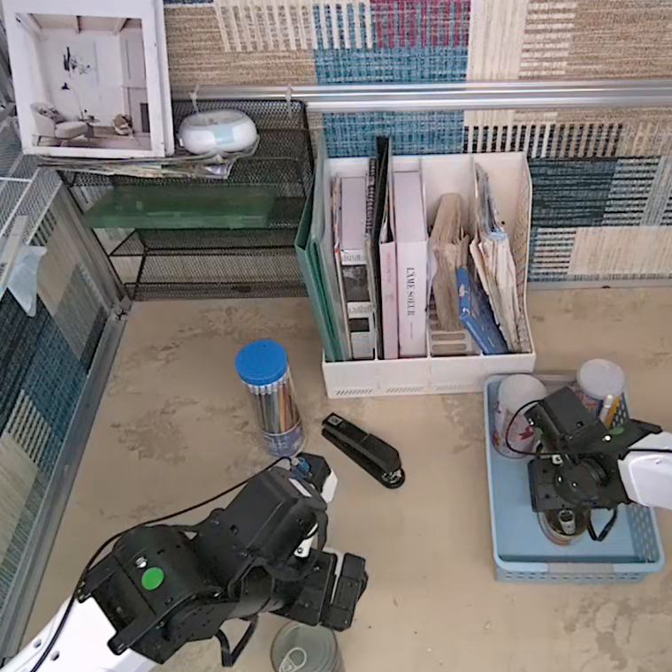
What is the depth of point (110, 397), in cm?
109.4
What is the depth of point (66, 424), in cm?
110.9
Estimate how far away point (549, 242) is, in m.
1.207
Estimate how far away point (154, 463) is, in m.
1.015
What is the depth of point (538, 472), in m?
0.856
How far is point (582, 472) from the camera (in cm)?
69.3
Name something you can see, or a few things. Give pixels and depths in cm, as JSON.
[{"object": "Inedia magazine", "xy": [91, 72], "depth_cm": 79.8}, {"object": "white file organizer box", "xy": [430, 263], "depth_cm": 95.7}, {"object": "black wire shelf rack", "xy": [212, 226], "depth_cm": 94.2}, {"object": "pink book", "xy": [406, 309], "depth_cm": 101.3}, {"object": "white round device", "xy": [210, 131], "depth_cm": 87.4}, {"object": "green folder", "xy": [316, 239], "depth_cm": 84.9}]
